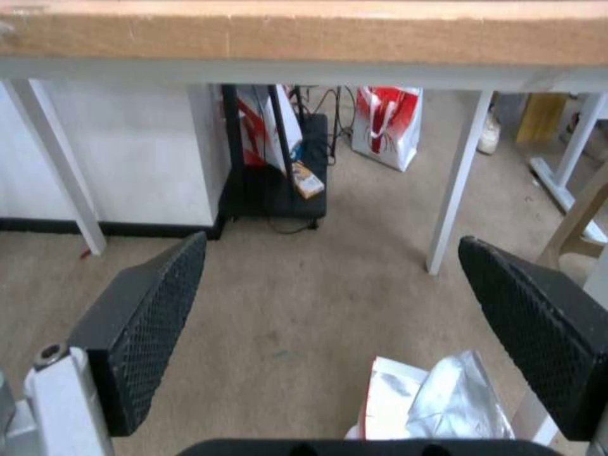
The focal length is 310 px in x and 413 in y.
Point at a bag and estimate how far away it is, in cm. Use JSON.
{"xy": [389, 111], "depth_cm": 138.0}
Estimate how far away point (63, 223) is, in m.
1.174
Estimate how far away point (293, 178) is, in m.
1.190
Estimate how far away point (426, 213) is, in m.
1.298
